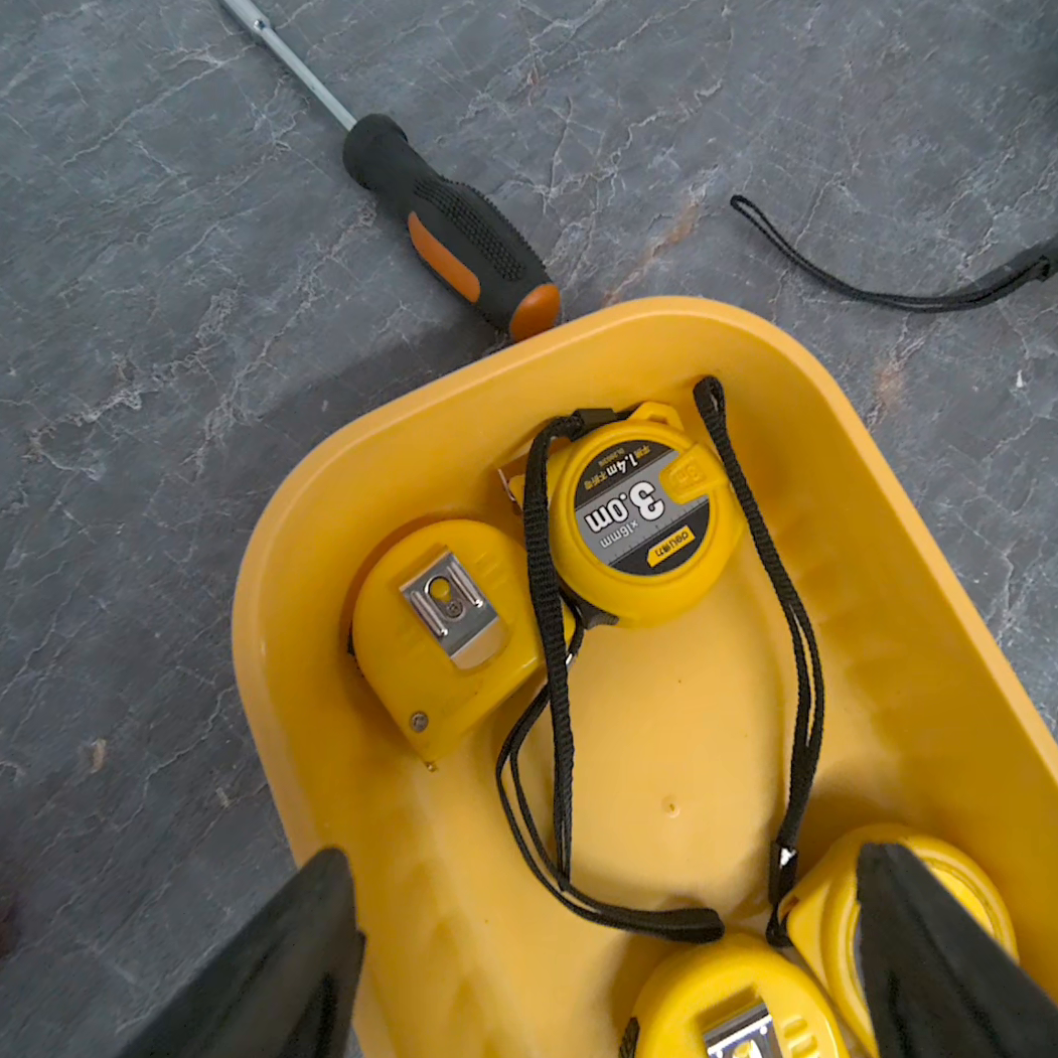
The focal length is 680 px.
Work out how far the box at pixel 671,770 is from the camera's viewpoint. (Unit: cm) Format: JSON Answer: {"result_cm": 21.1}
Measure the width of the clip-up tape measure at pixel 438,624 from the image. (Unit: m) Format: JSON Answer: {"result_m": 0.050}
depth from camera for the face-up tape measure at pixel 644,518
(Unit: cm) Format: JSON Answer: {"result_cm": 19.8}
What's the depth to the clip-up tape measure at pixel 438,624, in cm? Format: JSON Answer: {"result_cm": 19.2}
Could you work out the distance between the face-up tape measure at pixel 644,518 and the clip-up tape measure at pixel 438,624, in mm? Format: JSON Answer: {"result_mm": 66}
